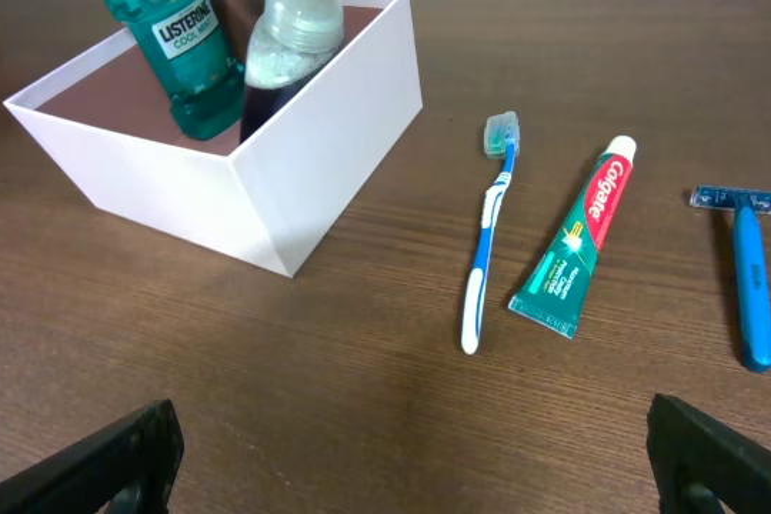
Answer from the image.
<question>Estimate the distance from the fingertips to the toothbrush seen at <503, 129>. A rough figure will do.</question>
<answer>Estimated at 11 inches.</answer>
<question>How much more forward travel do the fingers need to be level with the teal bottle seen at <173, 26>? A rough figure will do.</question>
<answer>About 12 inches.</answer>
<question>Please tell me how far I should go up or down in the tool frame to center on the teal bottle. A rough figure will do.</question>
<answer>3 inches up.</answer>
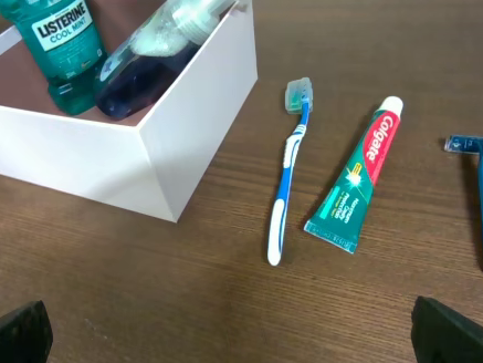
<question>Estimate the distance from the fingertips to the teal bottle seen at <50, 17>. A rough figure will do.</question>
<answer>Estimated at 13 inches.</answer>
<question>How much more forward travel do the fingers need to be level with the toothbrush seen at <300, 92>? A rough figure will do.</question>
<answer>About 10 inches.</answer>
